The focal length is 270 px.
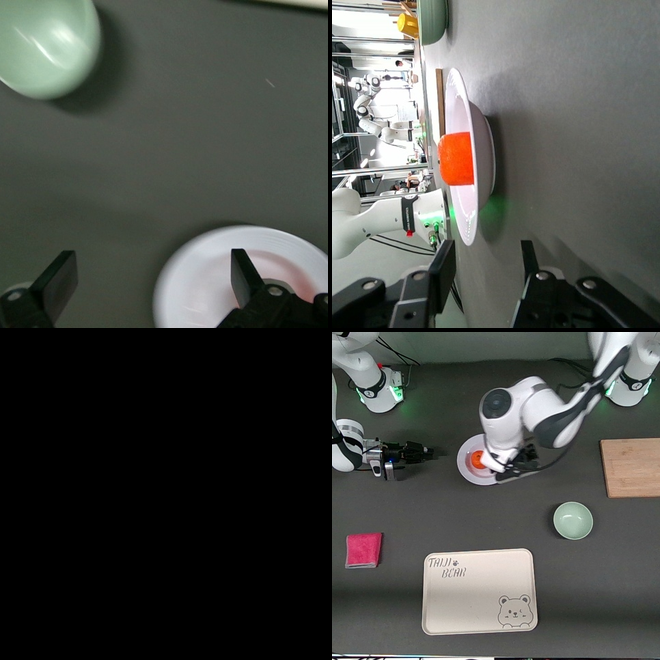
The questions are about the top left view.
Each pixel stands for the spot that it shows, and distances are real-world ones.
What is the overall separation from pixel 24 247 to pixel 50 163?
0.13 m

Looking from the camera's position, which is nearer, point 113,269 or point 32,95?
point 32,95

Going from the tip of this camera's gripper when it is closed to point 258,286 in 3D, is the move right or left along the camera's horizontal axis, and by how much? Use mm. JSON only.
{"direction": "right", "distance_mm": 46}

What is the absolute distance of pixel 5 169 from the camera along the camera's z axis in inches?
14.65

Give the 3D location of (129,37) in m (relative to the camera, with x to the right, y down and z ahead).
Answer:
(-0.041, -0.149, 0.315)

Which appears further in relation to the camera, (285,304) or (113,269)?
(113,269)

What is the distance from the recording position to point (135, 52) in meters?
0.32

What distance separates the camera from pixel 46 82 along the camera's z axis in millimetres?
319

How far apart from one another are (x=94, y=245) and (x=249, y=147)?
0.799 feet

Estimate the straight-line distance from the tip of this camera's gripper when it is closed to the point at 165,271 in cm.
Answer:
20.1

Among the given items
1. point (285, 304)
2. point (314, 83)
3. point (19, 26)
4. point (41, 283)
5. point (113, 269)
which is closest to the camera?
point (285, 304)

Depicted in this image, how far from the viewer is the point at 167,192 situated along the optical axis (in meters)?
0.34

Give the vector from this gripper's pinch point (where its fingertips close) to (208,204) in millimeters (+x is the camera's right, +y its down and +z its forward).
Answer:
(61, -14, 164)

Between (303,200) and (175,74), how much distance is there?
0.695ft

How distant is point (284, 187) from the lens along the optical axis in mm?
308

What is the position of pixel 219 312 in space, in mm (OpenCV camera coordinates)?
(69, 185, 322)

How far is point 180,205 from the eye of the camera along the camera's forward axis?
33.5 cm

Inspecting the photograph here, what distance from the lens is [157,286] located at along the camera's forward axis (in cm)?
35.4

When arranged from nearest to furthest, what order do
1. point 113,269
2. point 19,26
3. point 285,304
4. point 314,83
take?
point 285,304, point 314,83, point 19,26, point 113,269

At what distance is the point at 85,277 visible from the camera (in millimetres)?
373

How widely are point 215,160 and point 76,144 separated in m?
0.18

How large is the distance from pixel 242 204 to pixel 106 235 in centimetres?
18.4

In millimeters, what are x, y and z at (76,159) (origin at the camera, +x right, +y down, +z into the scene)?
(-115, -7, 351)

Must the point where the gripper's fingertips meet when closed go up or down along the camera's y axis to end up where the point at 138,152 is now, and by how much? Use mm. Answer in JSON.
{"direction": "up", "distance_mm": 78}

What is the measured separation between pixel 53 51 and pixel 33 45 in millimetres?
25

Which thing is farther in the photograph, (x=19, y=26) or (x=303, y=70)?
(x=19, y=26)

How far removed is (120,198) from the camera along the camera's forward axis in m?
0.35
